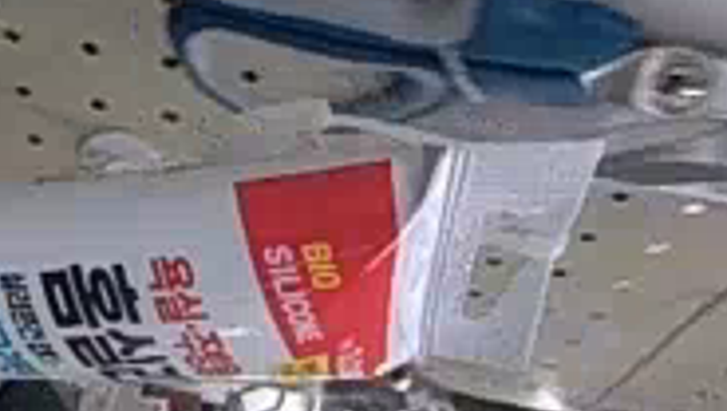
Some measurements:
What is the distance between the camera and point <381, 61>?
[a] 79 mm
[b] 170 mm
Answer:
b
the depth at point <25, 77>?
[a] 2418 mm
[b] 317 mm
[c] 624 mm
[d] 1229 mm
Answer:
b
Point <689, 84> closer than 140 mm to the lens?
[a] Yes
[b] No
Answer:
b
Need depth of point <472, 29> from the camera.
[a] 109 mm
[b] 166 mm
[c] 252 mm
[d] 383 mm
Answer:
b
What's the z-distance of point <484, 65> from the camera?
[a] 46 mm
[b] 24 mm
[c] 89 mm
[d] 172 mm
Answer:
d
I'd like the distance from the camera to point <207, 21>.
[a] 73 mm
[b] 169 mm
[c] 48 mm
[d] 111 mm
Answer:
b
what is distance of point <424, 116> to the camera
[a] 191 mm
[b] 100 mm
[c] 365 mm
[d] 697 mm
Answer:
a
